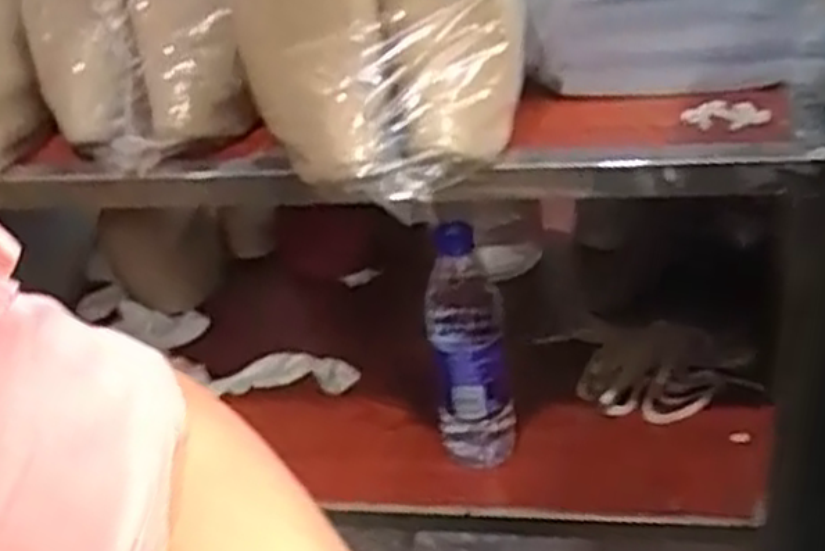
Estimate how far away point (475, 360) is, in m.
0.838
